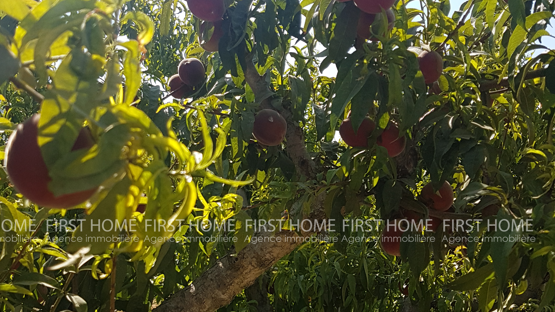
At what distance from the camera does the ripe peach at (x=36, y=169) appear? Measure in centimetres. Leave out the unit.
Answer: 55.9
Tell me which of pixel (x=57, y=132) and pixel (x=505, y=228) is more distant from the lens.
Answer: pixel (x=505, y=228)
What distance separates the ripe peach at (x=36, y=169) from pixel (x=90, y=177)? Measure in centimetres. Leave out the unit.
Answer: 7.5
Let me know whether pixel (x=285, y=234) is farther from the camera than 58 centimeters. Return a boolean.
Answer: true
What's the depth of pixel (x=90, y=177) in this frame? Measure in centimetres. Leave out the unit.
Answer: 51.1
